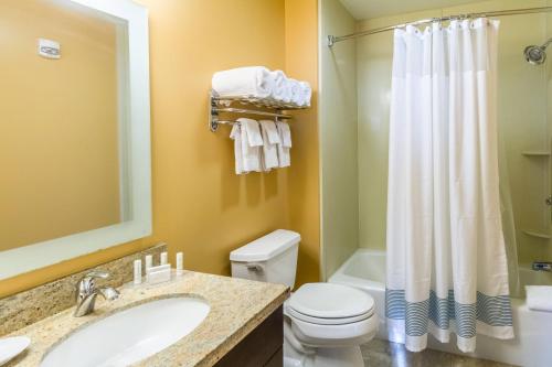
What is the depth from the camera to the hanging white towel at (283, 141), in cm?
214.2
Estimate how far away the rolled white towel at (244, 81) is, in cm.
171.4
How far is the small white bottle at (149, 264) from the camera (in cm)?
137.2
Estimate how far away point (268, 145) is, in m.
1.993
